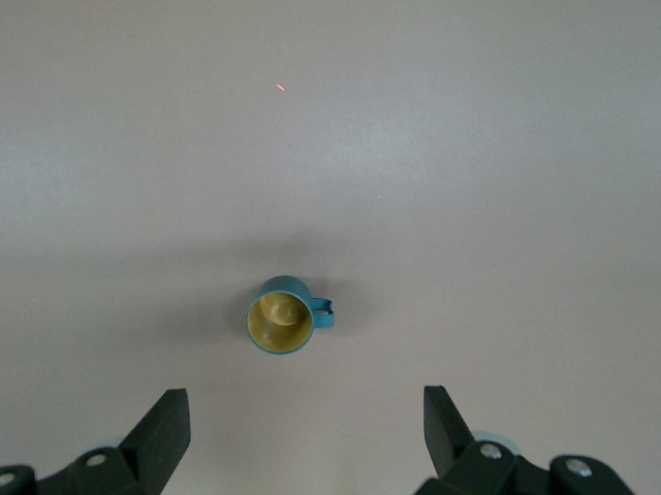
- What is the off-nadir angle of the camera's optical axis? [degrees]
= 9
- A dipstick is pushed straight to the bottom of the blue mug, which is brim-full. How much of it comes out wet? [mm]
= 83
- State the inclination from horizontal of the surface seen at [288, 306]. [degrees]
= 6
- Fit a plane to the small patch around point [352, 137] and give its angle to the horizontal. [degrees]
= 0
